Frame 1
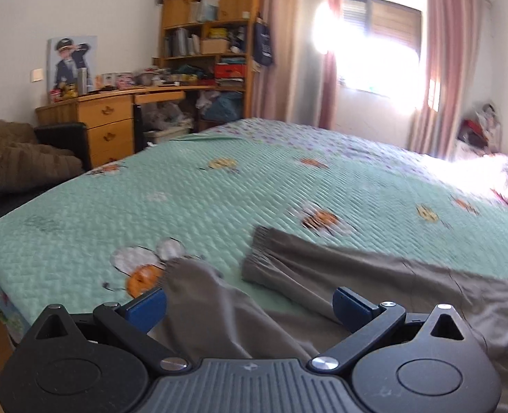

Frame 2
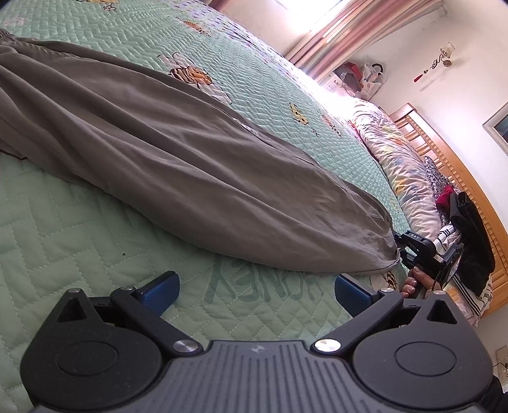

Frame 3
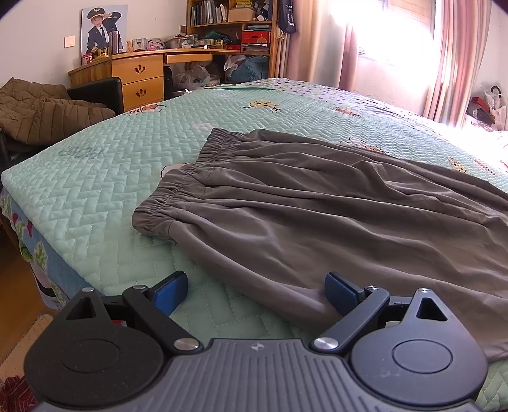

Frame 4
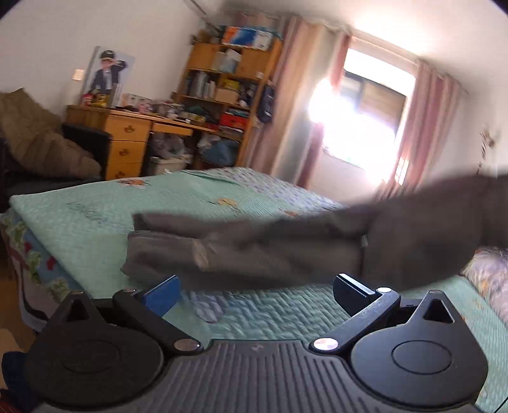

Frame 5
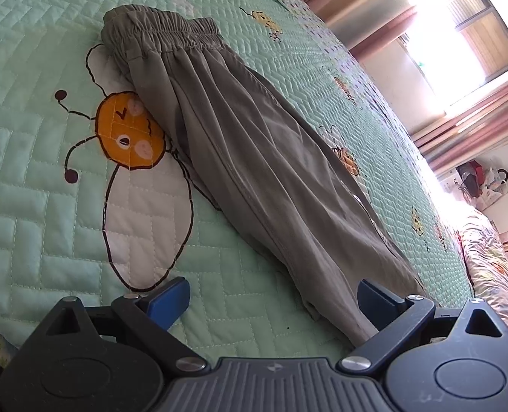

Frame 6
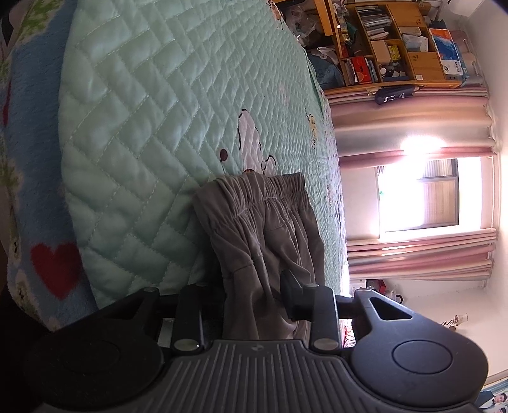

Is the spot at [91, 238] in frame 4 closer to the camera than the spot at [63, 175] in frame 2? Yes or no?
No
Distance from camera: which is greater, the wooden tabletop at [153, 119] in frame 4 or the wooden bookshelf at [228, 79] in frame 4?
wooden bookshelf
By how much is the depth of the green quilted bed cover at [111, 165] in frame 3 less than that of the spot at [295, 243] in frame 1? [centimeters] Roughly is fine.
7
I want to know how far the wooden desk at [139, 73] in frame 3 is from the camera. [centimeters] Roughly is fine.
104
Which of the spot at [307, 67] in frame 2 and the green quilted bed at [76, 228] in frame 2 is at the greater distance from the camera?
spot at [307, 67] in frame 2
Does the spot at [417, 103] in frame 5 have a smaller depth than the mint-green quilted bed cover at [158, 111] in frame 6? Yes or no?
No
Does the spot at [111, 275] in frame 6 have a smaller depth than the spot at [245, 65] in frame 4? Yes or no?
Yes
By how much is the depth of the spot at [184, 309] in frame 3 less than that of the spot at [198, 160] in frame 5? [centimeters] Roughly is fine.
4
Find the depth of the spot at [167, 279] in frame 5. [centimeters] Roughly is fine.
14
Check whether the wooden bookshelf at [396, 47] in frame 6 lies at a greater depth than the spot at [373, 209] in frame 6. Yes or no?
No
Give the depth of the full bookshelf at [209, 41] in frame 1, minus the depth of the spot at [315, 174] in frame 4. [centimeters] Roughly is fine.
-64
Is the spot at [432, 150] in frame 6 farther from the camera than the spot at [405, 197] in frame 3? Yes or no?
Yes
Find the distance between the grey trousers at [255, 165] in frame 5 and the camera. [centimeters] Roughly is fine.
19
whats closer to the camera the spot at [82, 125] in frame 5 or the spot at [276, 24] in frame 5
spot at [82, 125] in frame 5
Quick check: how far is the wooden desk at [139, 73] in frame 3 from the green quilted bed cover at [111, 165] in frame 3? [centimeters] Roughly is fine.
118
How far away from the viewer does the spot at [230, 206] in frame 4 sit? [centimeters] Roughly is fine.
79
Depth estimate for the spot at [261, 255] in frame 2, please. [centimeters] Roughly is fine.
18
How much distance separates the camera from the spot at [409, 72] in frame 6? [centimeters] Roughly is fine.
155
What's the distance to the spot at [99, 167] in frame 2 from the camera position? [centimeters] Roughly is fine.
12
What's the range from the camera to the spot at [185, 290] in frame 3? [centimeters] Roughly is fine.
14
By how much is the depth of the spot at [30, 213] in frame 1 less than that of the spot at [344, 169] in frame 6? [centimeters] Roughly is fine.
192
